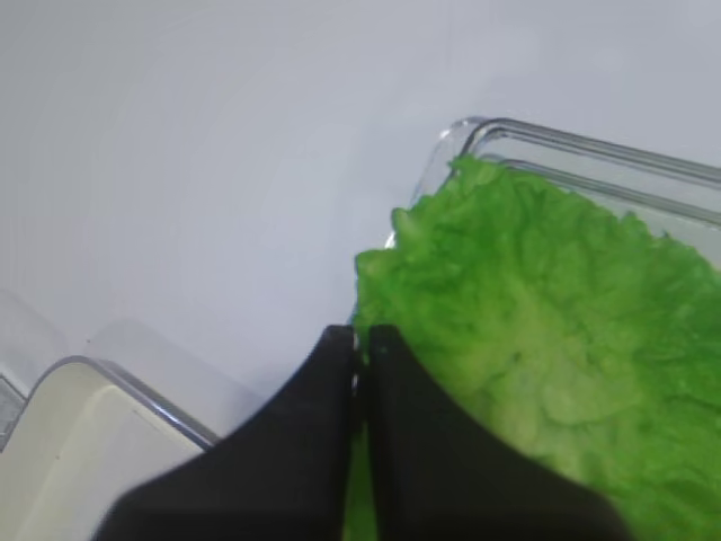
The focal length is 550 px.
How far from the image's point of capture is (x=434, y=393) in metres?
0.087

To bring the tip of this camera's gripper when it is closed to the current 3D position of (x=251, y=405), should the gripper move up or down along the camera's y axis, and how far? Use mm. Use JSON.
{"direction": "down", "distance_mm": 43}

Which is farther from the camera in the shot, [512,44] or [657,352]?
[512,44]

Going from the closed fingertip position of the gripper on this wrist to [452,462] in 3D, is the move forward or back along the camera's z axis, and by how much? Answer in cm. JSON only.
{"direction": "back", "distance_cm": 5.7}

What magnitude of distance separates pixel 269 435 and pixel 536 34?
23.0 cm

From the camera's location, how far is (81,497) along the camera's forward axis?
0.268 metres

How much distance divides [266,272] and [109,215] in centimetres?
12.5

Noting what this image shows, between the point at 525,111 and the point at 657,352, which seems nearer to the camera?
the point at 657,352

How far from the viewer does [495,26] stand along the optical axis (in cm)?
25.7

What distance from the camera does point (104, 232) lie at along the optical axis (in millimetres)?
327

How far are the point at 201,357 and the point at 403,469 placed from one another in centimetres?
22.2

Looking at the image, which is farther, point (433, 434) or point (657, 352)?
point (657, 352)

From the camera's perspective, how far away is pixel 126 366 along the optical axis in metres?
0.285

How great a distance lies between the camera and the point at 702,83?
0.208 m

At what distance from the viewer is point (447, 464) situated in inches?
2.54

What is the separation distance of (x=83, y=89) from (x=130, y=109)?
0.058 metres

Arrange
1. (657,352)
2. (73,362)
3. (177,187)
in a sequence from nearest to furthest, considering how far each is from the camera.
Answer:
(657,352)
(73,362)
(177,187)

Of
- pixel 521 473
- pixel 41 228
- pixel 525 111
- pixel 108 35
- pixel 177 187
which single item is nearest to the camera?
pixel 521 473

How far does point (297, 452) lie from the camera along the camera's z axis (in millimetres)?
68

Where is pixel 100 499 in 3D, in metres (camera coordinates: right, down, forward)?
(-0.124, 0.117, 0.263)

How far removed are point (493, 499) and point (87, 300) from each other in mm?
310

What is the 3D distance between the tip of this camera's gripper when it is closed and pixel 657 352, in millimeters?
86

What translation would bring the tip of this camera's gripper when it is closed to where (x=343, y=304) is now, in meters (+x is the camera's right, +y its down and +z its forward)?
(-0.009, -0.002, 0.121)

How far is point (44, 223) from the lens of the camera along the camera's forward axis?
13.92 inches

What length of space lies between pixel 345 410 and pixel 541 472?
0.120ft

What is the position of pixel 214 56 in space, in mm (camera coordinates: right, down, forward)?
(-90, -119, 336)

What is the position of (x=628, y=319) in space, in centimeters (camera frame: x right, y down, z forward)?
(7.4, 1.8, 15.5)
